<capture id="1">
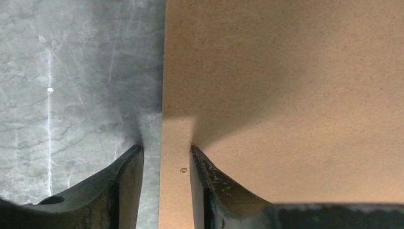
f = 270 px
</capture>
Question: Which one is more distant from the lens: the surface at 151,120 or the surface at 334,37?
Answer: surface at 151,120

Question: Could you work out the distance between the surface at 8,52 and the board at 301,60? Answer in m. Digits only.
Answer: 0.118

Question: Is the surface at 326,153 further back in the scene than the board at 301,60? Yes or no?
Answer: Yes.

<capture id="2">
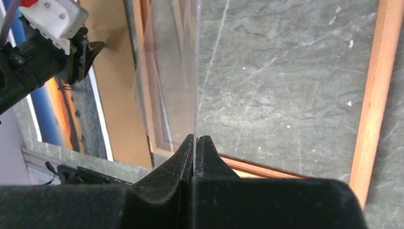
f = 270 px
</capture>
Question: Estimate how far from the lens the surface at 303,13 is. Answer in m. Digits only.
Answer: 0.295

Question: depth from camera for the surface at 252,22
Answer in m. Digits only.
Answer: 0.329

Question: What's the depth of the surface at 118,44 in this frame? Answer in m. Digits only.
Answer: 0.463

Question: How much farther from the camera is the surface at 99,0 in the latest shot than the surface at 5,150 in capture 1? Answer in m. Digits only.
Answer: 0.310

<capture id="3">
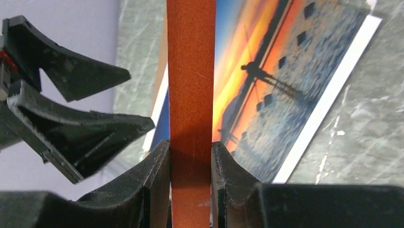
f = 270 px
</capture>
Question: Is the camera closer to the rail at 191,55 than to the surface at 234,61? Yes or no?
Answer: Yes.

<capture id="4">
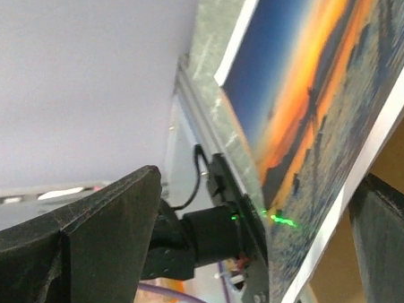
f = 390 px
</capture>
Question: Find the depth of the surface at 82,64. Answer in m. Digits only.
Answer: 0.594

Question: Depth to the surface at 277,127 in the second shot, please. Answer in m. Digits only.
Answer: 0.360

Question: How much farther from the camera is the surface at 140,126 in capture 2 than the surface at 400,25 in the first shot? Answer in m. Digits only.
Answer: 0.396

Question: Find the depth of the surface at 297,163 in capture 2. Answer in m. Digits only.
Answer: 0.362

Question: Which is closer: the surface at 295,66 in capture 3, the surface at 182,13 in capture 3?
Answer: surface at 182,13 in capture 3

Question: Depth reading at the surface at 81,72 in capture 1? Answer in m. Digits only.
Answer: 0.109

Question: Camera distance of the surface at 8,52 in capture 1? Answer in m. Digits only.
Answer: 0.098

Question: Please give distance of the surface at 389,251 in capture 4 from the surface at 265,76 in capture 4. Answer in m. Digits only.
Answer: 0.295

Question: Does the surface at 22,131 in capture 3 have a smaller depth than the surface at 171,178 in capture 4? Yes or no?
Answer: Yes.

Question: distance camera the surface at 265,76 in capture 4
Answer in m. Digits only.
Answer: 0.370

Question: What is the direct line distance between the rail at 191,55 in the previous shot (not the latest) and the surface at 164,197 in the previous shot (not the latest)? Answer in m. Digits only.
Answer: 0.061

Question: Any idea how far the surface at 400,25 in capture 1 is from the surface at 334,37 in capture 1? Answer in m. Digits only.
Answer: 0.025

